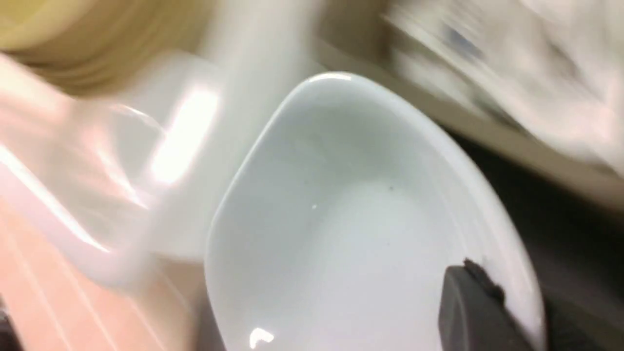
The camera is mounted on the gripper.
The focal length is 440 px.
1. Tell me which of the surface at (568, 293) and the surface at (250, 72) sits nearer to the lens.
The surface at (568, 293).
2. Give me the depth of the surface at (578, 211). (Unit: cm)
29.5 cm.
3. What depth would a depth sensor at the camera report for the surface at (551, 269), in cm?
29.5 cm.
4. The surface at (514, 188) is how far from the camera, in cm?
31.7 cm.
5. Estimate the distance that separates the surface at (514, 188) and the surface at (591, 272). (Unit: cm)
7.2 cm.
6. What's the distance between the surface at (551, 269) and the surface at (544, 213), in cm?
3.8 cm.
